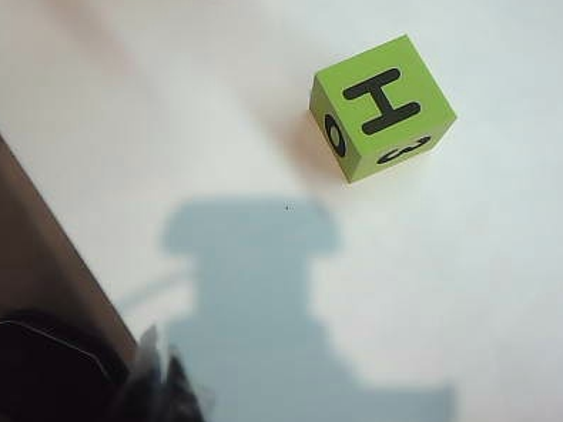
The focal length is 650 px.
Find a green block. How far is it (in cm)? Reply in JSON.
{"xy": [381, 110], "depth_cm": 31.6}
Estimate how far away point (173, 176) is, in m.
0.363
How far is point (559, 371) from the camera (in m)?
0.316
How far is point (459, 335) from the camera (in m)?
0.325
